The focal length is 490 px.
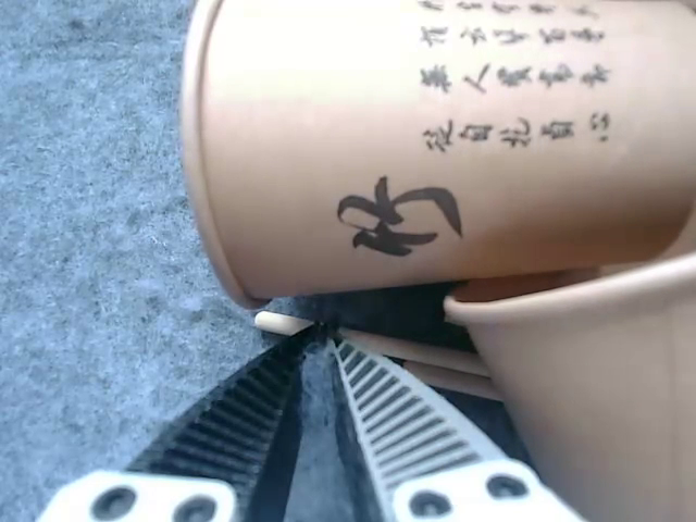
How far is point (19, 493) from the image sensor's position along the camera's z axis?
0.146m

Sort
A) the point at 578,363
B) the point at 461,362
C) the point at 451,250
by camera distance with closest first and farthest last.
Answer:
the point at 578,363, the point at 451,250, the point at 461,362

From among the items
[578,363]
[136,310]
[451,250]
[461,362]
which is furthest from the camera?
[136,310]

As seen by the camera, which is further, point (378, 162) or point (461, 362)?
point (461, 362)

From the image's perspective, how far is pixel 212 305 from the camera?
0.146m

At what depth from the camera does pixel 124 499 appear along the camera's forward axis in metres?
0.069

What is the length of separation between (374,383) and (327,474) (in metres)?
0.046

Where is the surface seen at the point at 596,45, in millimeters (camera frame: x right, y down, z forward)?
(39, -34, 78)

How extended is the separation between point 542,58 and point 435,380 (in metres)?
0.083

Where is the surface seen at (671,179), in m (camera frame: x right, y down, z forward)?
(0.052, -0.013, 0.079)

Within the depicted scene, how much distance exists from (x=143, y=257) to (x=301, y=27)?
9.9 centimetres

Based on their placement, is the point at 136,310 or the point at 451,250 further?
the point at 136,310

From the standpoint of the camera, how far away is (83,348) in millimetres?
152

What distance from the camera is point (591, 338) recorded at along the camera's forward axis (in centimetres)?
6.3

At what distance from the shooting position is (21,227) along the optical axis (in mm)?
165

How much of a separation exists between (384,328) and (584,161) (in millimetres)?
74

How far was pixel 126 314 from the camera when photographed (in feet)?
0.495

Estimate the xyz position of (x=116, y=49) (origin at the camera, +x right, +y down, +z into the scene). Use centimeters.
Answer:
(-8.0, -7.4, 17.1)

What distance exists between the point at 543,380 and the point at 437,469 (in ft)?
0.068

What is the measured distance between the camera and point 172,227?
0.153 m

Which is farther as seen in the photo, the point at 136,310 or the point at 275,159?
the point at 136,310

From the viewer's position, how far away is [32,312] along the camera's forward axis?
6.23 inches
